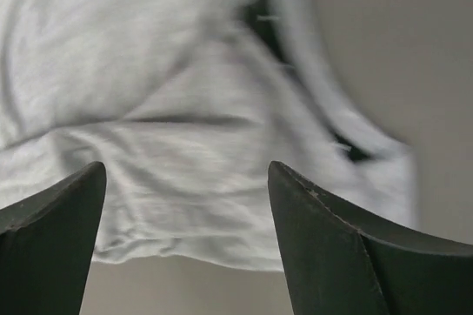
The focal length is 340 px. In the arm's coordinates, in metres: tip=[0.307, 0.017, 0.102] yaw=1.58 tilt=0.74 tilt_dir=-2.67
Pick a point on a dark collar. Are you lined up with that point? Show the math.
Dark collar: at (264, 27)
Spot straight below the gripper: (235, 125)
Gap right in the picture ~ 0.017 m
Gap up in the picture ~ 0.063 m
Picture right, in the arm's axes = (cos(yaw), sin(yaw)) = (cos(1.58), sin(1.58)) = (-0.009, 1.000)
Picture up, in the arm's axes = (-sin(yaw), cos(yaw)) = (-1.000, -0.009)
Move = gap right * picture right + gap up * picture up = 0.017 * (-0.009, 1.000) + 0.063 * (-1.000, -0.009) = (-0.063, 0.016) m
Goal = tip + move = (0.307, 0.017) + (-0.063, 0.016) = (0.244, 0.033) m
Distance to move = sqrt((-0.063)**2 + 0.016**2) = 0.065 m
Lined up (within 0.02 m)? 0.065 >= 0.02, so no
